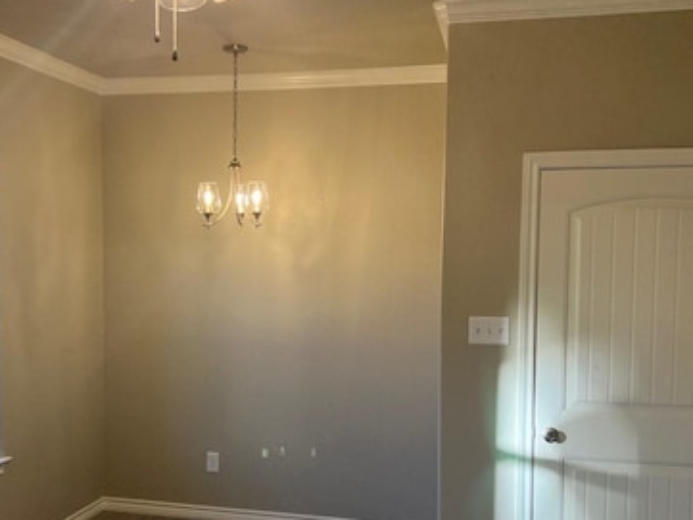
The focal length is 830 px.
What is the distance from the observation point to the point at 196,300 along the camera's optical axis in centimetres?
483

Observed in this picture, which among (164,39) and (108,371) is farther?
(108,371)

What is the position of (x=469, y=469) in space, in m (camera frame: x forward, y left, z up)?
(3.45, -0.51, -0.87)

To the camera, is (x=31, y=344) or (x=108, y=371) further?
(x=108, y=371)

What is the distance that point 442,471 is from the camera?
11.3 feet

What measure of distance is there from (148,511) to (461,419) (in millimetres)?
2360

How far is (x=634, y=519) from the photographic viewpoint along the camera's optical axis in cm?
333

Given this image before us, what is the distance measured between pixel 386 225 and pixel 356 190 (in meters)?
0.26

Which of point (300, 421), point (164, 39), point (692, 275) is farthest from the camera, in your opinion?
point (300, 421)

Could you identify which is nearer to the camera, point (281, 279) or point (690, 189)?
point (690, 189)

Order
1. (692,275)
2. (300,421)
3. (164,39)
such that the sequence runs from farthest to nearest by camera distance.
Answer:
1. (300,421)
2. (164,39)
3. (692,275)

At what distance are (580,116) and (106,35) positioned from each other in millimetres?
2139

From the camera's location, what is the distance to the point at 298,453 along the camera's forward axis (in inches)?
186

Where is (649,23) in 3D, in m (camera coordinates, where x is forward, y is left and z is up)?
(3.36, -1.15, 0.89)

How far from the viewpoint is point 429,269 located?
459 centimetres

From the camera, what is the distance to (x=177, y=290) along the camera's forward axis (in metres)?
4.85

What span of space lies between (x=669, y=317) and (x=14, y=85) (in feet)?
10.3

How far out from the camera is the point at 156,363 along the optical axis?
192 inches

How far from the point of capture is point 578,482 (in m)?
3.36

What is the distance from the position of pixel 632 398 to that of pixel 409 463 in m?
1.60

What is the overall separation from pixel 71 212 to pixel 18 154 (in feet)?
1.96

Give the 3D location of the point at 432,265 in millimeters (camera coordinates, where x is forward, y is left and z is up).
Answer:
(4582, -463, -36)

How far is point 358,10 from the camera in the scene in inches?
140
